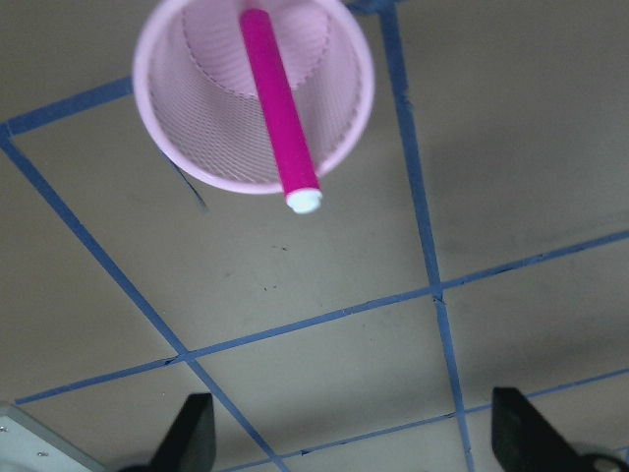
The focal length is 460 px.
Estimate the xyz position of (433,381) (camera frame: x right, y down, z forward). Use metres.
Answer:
(0.128, 0.158, 0.500)

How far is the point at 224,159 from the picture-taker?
20.7 cm

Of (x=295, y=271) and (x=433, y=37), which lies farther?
(x=295, y=271)

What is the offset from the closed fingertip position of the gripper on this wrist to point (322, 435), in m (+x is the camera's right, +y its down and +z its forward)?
(-0.004, 0.184, 0.394)

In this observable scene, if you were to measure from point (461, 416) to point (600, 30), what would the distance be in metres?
0.449

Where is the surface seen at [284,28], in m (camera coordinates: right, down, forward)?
(-0.017, -0.110, 0.241)

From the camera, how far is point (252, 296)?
0.387 meters

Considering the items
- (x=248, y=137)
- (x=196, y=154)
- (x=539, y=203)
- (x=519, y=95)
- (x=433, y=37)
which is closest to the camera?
(x=196, y=154)

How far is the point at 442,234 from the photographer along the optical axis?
0.362 meters

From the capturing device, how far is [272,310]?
400 millimetres

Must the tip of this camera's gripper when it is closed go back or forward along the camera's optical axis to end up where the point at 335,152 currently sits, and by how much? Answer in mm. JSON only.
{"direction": "forward", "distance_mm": 34}

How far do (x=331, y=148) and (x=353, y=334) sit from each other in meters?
0.274

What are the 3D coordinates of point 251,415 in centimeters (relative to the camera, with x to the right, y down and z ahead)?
(-7.3, 20.0, 51.0)

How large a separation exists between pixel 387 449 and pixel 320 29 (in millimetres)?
533

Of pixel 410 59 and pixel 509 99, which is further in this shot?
pixel 509 99

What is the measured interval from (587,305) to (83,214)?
44.8 centimetres

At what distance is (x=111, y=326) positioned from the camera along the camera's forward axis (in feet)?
1.294

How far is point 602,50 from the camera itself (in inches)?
10.88

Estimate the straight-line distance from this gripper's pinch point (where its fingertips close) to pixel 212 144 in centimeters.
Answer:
12.7

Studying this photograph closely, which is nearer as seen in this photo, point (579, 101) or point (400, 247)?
point (579, 101)

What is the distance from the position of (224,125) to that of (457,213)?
0.653 ft

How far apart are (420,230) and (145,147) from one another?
207 millimetres

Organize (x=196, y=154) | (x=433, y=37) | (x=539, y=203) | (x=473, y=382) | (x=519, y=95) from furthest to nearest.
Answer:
1. (x=473, y=382)
2. (x=539, y=203)
3. (x=519, y=95)
4. (x=433, y=37)
5. (x=196, y=154)

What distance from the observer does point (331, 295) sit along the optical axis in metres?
0.396

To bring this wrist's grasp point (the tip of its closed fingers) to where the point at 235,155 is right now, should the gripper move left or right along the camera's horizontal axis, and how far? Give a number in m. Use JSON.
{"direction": "left", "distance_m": 0.050}

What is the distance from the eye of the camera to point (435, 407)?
0.539 metres

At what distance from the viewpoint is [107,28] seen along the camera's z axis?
24.2 cm
